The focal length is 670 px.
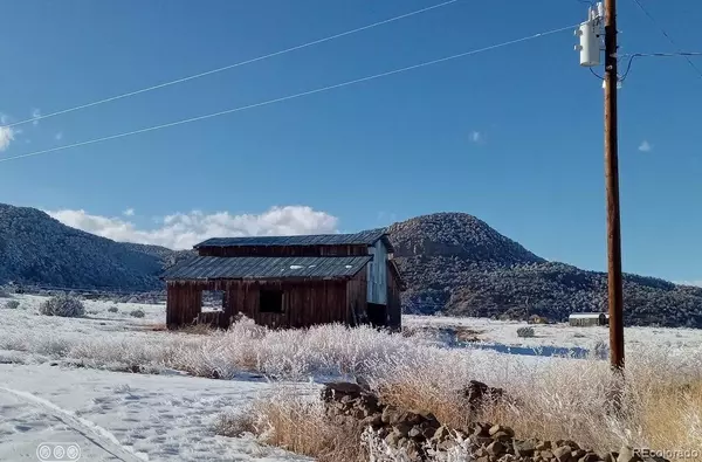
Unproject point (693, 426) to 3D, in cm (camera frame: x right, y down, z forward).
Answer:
(273, 156, 538)

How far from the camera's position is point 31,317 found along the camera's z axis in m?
26.9

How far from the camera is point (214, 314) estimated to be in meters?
26.8

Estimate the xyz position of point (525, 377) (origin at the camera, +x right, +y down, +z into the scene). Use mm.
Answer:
(2205, 1844, 8500)

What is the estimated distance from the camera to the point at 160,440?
22.1 feet

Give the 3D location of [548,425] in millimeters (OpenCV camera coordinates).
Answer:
(2051, 2021, 7016)

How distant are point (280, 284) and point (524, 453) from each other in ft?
68.4

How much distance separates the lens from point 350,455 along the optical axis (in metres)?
6.42

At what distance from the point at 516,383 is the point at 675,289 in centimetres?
7194

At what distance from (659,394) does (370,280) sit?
2000cm

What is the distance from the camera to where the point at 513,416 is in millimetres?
7309

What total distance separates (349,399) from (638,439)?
2.97m

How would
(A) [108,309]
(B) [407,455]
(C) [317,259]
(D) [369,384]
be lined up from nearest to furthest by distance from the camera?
(B) [407,455] → (D) [369,384] → (C) [317,259] → (A) [108,309]

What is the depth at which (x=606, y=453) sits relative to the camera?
5816 mm

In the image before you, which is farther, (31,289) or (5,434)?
(31,289)

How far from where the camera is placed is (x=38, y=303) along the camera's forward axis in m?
38.3

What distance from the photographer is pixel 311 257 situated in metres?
27.7

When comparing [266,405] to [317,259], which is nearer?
[266,405]

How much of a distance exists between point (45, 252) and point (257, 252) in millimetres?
57580

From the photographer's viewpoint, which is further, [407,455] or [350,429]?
[350,429]

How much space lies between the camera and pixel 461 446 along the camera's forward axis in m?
5.23

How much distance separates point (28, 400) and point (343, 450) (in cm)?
446

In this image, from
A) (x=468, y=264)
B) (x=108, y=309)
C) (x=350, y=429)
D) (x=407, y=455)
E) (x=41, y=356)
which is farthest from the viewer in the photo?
(x=468, y=264)
